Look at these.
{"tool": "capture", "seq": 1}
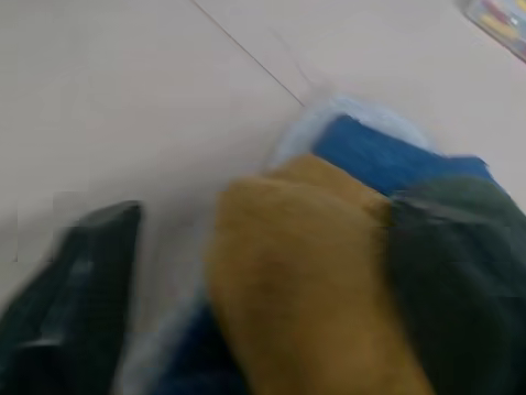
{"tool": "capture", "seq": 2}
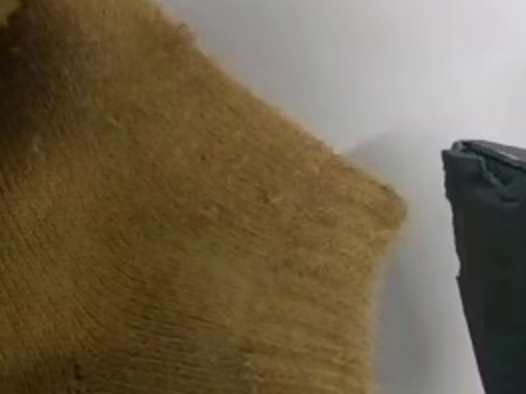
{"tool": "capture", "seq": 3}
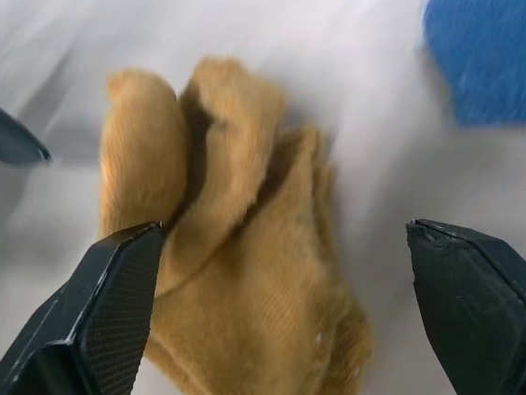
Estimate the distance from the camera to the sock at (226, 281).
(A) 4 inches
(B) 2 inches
(A) 4 inches

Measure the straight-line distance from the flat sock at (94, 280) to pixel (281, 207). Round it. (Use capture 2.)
1 inch

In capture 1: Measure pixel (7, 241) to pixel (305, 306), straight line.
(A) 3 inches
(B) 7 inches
(A) 3 inches

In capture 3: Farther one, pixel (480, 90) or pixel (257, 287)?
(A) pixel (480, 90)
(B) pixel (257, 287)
(A) pixel (480, 90)

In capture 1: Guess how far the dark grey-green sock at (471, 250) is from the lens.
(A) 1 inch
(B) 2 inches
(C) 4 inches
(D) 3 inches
(D) 3 inches

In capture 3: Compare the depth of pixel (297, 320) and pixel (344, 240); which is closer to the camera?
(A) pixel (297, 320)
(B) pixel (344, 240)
(A) pixel (297, 320)

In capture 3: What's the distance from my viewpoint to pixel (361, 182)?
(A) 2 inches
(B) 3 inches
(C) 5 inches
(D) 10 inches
(C) 5 inches

